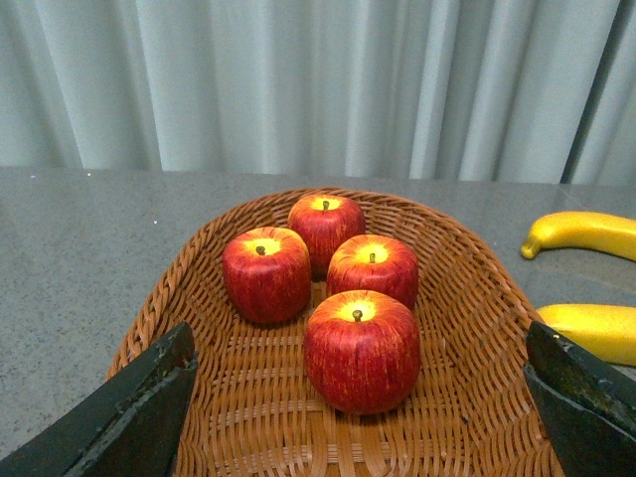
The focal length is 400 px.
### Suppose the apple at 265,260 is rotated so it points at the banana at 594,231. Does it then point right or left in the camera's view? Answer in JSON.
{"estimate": "right"}

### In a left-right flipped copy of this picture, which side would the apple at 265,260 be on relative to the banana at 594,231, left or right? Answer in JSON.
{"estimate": "right"}

